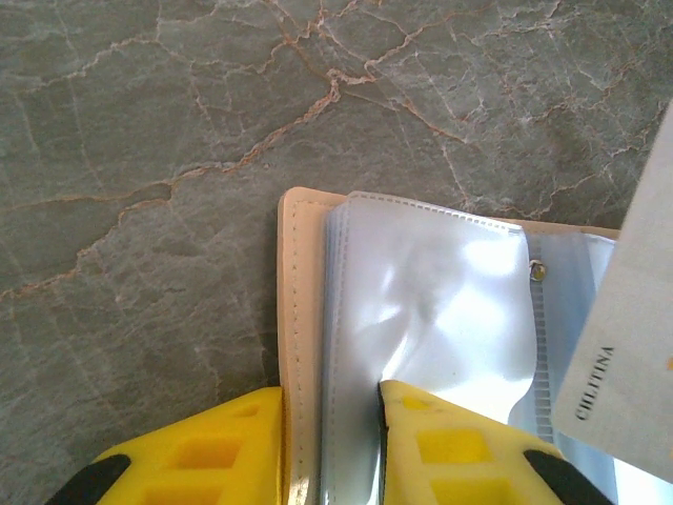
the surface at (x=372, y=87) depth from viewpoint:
0.119 meters.
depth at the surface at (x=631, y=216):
0.096 meters.
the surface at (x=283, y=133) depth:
0.108 meters.
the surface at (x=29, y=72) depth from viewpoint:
0.090 meters.
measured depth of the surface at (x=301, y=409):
0.092 meters.
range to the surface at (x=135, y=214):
0.094 meters.
